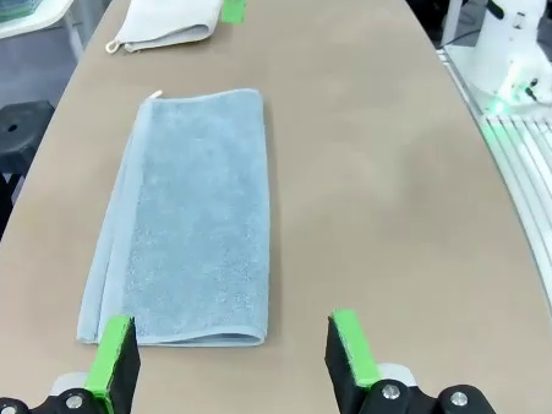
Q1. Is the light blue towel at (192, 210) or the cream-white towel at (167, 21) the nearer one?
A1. the light blue towel

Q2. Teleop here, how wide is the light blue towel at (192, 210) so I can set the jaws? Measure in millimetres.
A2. roughly 182 mm

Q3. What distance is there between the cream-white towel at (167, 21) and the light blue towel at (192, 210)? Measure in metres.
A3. roughly 0.413 m

